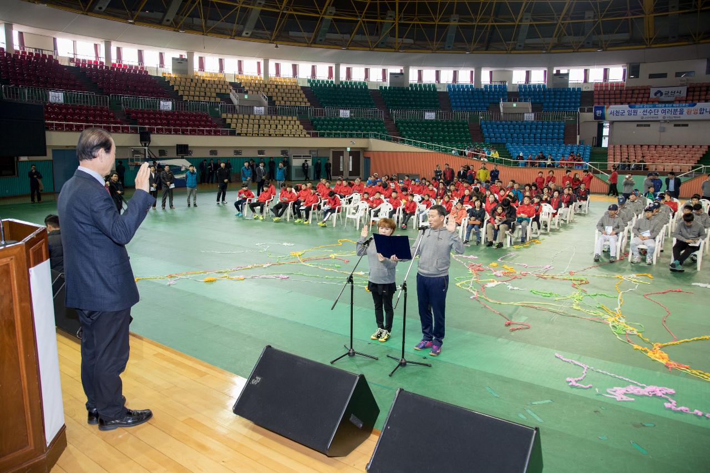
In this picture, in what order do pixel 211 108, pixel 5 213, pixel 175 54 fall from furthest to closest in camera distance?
pixel 175 54 > pixel 211 108 > pixel 5 213

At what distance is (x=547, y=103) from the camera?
37.1 m

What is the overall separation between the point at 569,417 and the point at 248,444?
2.89 metres

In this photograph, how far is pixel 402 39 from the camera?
37500mm

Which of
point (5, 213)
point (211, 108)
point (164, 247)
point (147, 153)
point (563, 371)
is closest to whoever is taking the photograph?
point (563, 371)

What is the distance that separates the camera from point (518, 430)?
2824 mm

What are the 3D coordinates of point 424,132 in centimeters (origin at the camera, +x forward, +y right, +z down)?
(3397, 462, -693)

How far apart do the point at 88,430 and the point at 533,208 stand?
40.0 ft

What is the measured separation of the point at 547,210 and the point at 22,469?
14.4 meters

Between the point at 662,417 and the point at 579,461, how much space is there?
4.27ft

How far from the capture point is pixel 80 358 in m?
5.04

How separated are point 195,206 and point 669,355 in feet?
53.9

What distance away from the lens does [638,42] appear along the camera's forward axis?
34875 mm

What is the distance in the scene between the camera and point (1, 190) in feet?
68.4

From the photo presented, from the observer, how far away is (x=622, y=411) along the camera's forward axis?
4.73 meters

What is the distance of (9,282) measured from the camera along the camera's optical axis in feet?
9.14

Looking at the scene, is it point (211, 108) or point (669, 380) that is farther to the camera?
point (211, 108)

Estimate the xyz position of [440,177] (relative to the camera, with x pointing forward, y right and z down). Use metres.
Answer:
(25.17, 4.22, -2.91)

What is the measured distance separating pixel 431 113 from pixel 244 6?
46.4 feet

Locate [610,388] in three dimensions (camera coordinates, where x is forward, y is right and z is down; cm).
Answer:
(519, 261, 156)

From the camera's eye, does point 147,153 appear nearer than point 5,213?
No

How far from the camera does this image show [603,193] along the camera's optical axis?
25.7 metres

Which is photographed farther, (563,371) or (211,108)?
(211,108)
